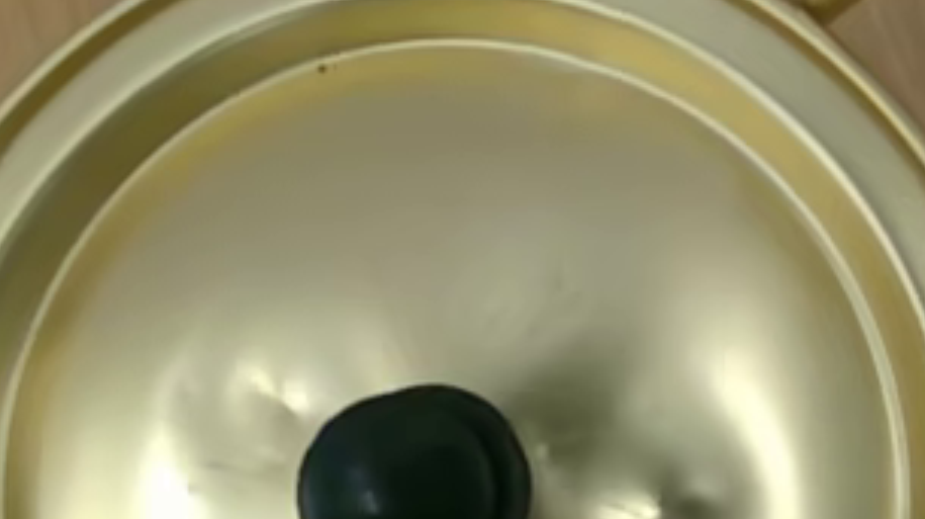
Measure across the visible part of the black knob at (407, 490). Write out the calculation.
Physical span ≈ 3.0 cm
Edges: (298, 490), (532, 490)
Span in pixels = 532 - 298 = 234 px
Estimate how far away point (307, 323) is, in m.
0.171
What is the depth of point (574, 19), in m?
0.172
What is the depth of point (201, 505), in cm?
16.8
